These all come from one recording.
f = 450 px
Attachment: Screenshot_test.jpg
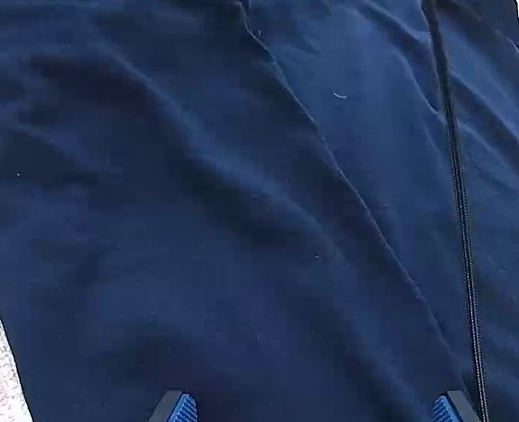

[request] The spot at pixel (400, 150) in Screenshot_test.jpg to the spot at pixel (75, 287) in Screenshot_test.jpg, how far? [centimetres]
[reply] 15.7
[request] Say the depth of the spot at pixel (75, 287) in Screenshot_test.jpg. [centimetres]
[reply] 13.0
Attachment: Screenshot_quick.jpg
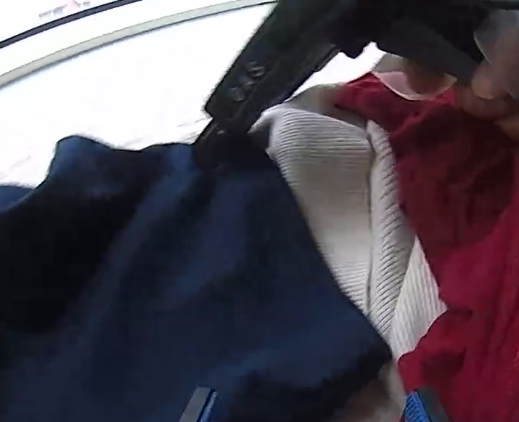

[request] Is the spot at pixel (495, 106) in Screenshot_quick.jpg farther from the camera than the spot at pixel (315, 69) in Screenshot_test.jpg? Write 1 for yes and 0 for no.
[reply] 0
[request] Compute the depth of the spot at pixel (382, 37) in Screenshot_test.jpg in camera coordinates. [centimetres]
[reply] 25.3
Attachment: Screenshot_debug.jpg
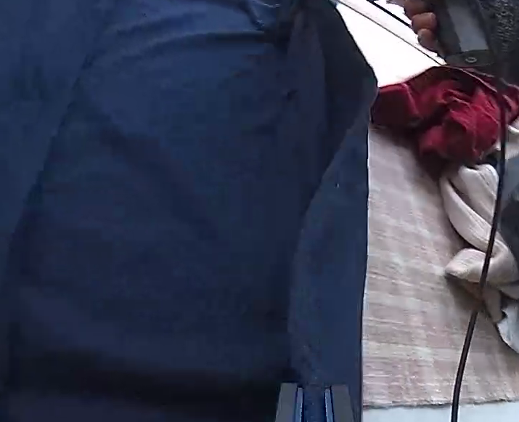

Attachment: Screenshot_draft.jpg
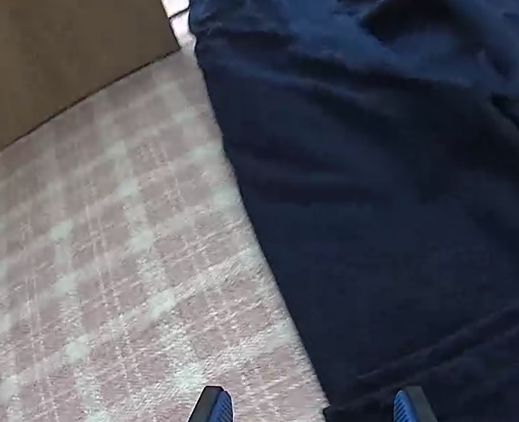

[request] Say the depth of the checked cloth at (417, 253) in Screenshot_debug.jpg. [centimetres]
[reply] 36.2
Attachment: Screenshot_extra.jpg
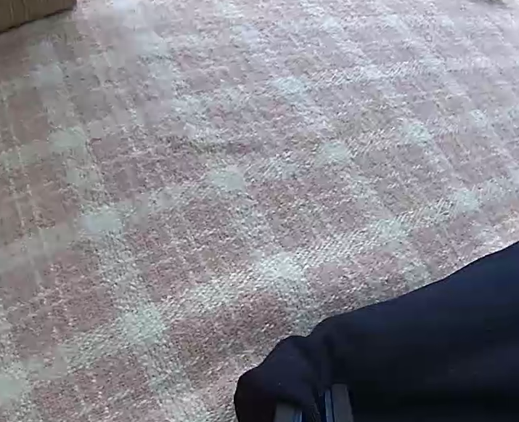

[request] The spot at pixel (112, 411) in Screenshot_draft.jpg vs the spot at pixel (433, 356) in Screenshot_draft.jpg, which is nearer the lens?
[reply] spot at pixel (433, 356) in Screenshot_draft.jpg
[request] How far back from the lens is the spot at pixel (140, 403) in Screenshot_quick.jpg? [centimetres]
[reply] 15.1
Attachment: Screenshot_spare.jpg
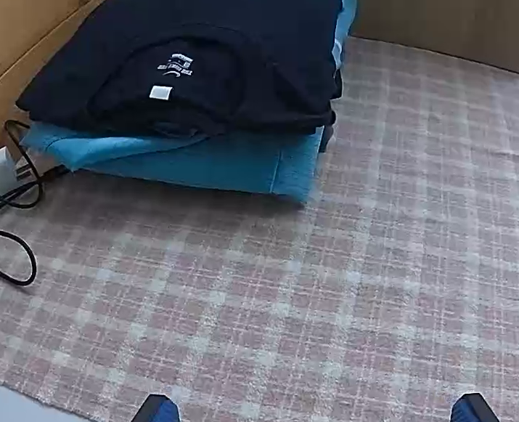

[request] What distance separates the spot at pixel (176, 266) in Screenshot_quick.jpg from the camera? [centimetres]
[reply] 17.7
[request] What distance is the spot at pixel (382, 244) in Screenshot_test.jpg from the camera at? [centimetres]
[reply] 17.2
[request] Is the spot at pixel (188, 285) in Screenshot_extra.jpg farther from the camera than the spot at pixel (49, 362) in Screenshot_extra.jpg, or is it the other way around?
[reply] spot at pixel (188, 285) in Screenshot_extra.jpg
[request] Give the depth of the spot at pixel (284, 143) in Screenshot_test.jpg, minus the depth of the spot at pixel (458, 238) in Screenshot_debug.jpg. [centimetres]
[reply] -23.6
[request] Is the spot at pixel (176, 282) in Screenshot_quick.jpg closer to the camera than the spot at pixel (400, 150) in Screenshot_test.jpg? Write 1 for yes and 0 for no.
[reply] 1
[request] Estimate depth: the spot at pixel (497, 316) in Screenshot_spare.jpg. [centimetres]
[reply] 31.5
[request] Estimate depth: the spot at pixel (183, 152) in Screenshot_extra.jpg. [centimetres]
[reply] 17.3
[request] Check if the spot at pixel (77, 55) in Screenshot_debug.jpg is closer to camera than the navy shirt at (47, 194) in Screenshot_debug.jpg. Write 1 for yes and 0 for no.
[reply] 0
